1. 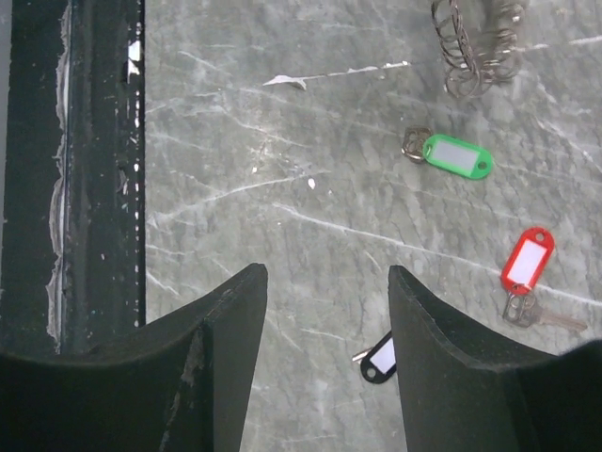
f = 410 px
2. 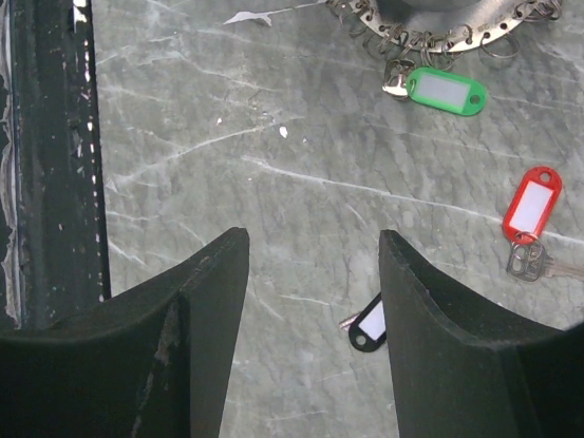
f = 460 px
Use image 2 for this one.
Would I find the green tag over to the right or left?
Right.
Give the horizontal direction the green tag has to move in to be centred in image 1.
Left.
